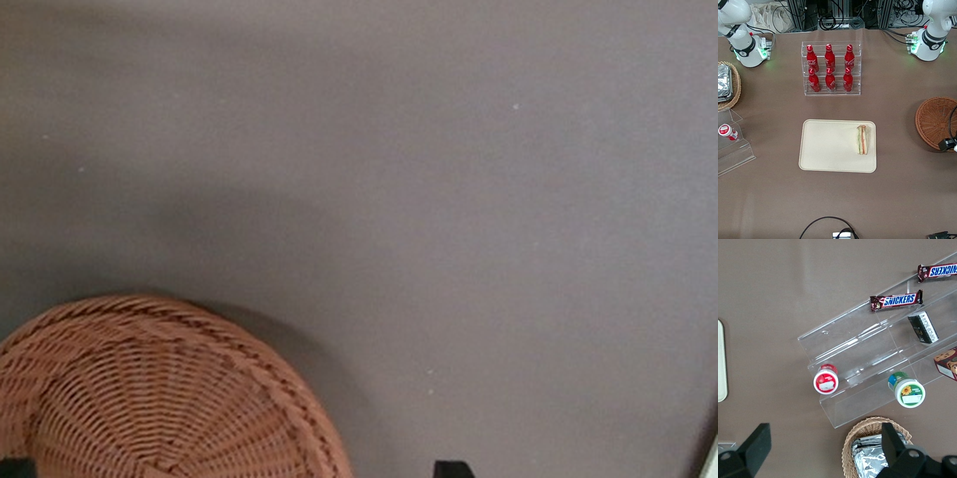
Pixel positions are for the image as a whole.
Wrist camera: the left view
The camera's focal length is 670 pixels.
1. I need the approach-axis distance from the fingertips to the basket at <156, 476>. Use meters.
Roughly 0.300 meters ahead of the tips.
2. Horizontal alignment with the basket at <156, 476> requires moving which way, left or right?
Left, that's it.
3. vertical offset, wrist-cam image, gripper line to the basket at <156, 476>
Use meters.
That's 0.163 meters down, gripper frame.
